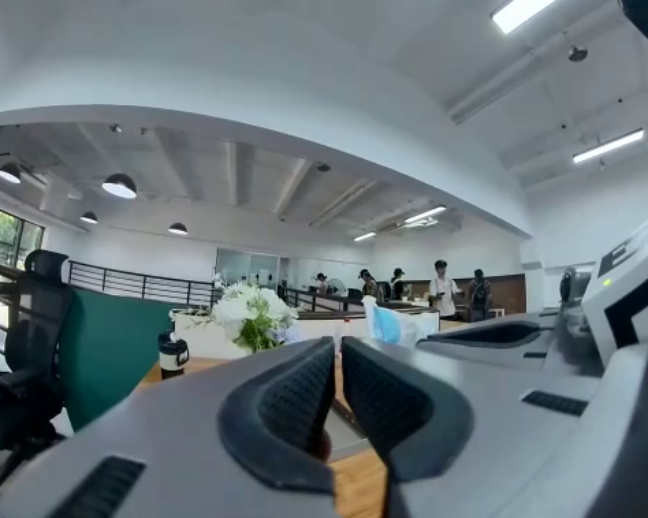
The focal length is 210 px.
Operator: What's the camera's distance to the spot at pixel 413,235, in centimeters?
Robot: Roughly 574.7 cm.
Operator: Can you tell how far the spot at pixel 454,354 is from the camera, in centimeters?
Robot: Its depth is about 11.6 cm.
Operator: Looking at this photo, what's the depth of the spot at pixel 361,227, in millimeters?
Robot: 6186 mm, roughly.
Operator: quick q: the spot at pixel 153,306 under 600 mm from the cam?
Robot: No.
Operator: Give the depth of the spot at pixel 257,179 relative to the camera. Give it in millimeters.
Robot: The camera is 4691 mm from the spot at pixel 257,179.
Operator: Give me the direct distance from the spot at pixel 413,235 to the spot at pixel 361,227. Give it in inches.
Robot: Around 62.6 in.
